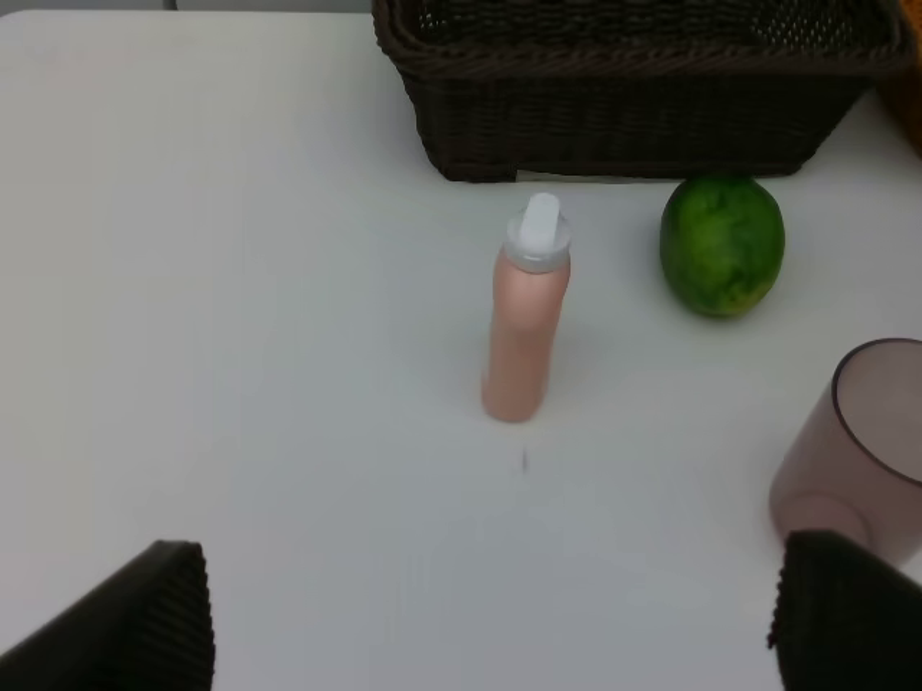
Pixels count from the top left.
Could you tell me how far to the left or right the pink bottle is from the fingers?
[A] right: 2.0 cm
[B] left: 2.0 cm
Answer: A
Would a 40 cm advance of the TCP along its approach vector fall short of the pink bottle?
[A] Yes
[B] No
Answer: B
